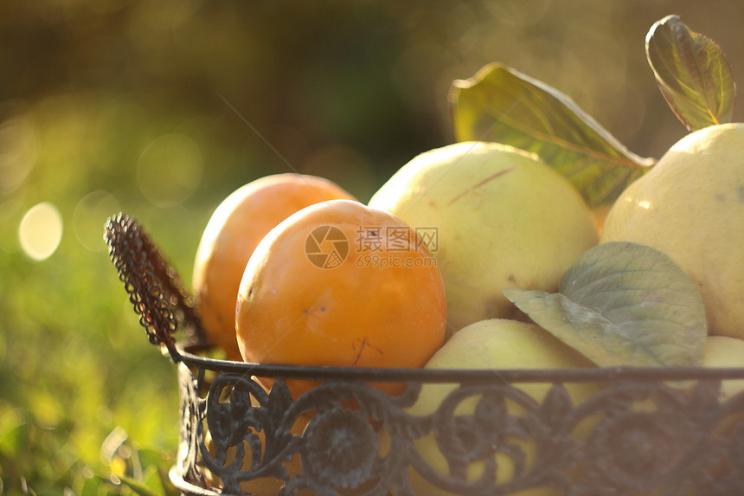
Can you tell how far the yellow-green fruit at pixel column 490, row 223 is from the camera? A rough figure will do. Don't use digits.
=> three hundred fifty-seven millimetres
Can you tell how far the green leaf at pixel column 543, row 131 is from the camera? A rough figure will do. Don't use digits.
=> four hundred eight millimetres
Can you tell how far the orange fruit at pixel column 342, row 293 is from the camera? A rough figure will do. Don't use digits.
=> three hundred four millimetres
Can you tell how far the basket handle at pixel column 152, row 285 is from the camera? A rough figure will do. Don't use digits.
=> three hundred twenty-nine millimetres
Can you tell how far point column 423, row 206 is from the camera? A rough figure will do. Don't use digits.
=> three hundred sixty-five millimetres
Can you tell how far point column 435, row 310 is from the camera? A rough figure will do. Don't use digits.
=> three hundred twenty-two millimetres
